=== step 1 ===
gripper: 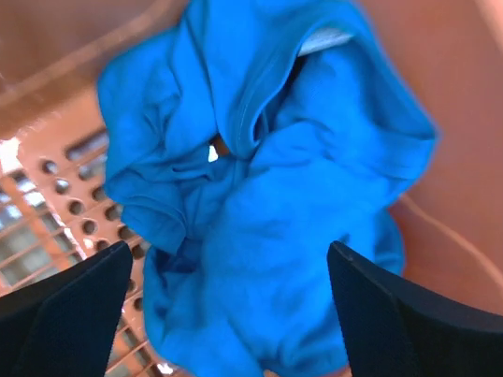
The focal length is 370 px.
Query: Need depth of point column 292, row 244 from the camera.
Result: ~0.183 m
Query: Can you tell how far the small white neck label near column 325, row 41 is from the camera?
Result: ~0.173 m
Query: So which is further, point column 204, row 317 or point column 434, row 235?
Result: point column 434, row 235
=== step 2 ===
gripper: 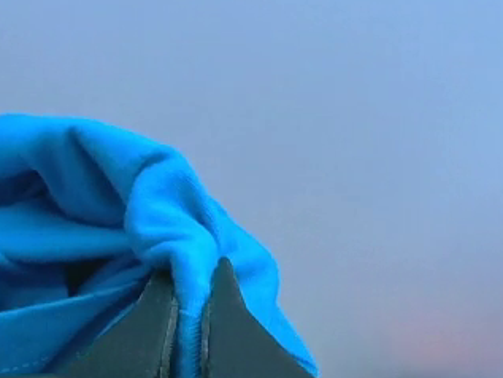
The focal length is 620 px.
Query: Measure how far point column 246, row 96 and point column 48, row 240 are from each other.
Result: ~0.499 m
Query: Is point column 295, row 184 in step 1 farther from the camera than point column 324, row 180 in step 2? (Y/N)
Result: N
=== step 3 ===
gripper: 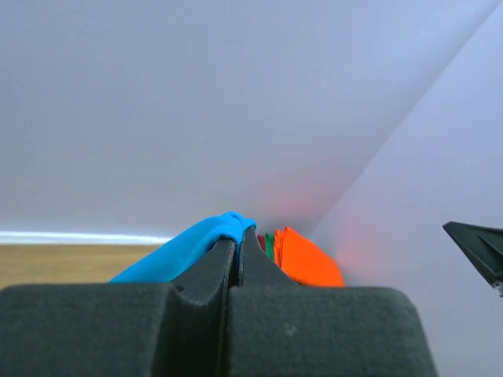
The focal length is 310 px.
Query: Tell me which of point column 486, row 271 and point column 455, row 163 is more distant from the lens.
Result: point column 455, row 163
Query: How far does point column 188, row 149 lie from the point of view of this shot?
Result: ~0.693 m
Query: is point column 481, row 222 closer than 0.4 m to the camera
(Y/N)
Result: N
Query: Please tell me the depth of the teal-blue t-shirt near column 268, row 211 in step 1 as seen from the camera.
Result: ~0.184 m
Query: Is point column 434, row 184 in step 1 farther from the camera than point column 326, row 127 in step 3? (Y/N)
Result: N
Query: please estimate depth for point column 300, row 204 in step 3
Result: ~0.989 m
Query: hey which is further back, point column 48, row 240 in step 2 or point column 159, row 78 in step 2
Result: point column 159, row 78 in step 2
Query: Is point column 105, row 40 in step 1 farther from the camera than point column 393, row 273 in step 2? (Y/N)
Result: N
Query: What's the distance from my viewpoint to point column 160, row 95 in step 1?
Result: ~0.205 m
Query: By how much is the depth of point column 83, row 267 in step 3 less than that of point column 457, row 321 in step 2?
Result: 0.280 m
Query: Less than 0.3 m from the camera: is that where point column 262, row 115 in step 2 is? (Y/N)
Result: N
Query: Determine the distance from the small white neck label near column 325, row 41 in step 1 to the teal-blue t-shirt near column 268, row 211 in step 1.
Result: ~0.084 m
